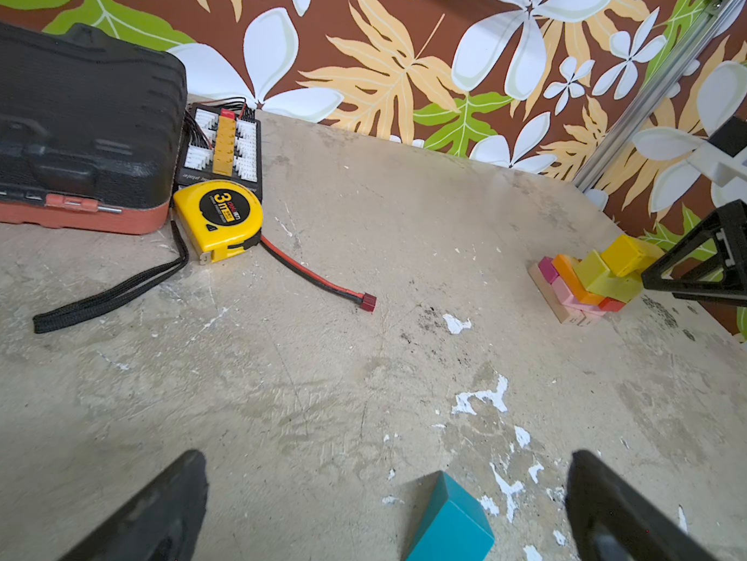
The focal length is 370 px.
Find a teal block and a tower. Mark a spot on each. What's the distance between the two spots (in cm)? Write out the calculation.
Teal block: pixel (448, 536), depth ≈ 18.5 cm
Tower: pixel (589, 282), depth ≈ 37.4 cm
Offset in the image plane ≈ 20.9 cm
Depth offset = 37.4 - 18.5 = 18.9 cm
Distance = sqrt(offset in the image plane^2 + depth offset^2) = sqrt(20.9^2 + 18.9^2) = 28.2 cm
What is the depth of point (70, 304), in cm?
20.4
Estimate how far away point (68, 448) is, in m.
0.166
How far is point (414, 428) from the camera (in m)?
0.243
